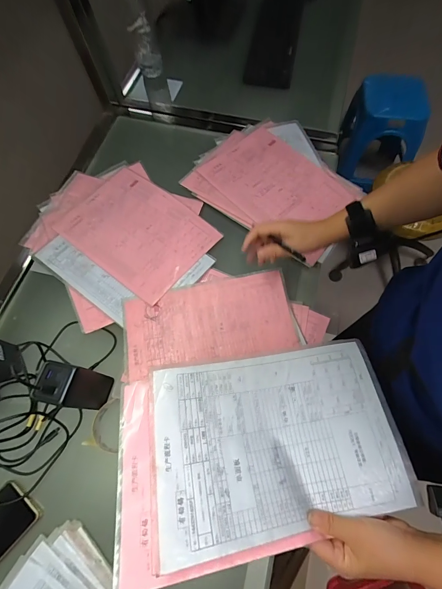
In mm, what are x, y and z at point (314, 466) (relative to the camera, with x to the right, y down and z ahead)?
(120, 218, 372)

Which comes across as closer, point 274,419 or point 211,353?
point 274,419

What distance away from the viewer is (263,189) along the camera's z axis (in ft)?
2.245

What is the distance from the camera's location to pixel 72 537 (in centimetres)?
45.1

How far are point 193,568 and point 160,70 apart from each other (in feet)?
3.444

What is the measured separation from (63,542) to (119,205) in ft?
1.951

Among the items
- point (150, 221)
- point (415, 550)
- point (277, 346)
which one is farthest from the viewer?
point (150, 221)

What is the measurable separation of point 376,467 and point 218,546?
0.204 meters

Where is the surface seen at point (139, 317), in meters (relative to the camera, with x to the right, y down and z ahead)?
(-0.148, 0.042, 0.577)

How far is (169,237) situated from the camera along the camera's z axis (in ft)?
2.088

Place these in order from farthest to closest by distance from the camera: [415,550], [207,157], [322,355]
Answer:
[207,157] > [322,355] > [415,550]

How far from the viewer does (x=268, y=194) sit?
0.677 meters

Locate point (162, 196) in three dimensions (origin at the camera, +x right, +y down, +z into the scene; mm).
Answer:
(-125, -213, 680)

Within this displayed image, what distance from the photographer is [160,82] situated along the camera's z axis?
0.878 m

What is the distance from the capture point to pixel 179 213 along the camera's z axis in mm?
664

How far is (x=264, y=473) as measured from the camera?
363mm

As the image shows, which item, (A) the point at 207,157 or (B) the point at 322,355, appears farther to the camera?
(A) the point at 207,157

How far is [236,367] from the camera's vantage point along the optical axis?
1.429 feet

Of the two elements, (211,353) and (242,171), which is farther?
(242,171)

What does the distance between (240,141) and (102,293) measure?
1.590ft

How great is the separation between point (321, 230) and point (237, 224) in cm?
23.3

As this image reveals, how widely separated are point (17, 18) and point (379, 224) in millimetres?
876

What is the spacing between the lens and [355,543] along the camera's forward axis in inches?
12.33
